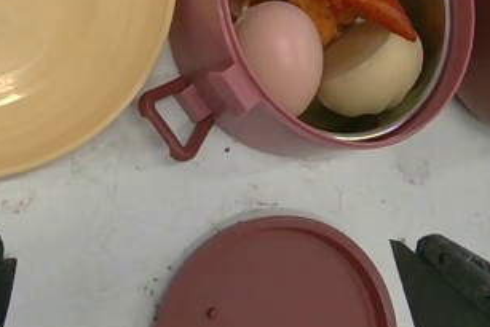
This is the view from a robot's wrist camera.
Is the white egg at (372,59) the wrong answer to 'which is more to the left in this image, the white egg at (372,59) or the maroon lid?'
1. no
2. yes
2
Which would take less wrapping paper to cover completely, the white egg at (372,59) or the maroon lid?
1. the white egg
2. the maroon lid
1
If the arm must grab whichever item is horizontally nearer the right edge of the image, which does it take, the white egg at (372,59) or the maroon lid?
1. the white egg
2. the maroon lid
1
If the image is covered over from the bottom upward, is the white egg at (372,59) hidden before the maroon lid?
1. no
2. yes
1
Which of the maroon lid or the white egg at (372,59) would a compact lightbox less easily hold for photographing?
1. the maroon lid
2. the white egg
1
